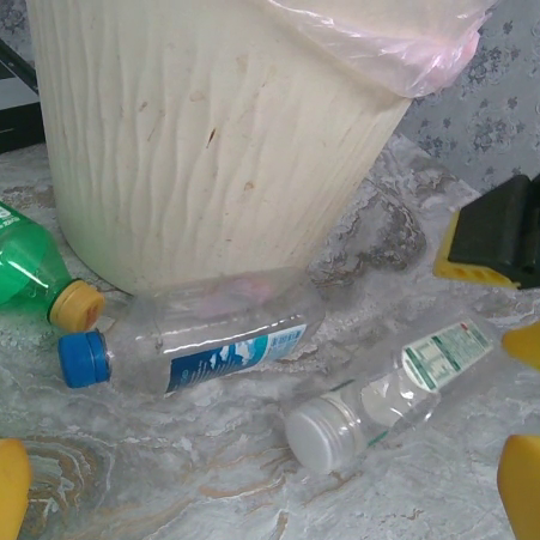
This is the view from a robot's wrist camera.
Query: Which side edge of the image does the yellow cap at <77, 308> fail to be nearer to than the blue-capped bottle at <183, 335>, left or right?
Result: right
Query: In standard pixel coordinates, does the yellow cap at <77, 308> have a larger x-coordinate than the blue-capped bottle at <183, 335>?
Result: no
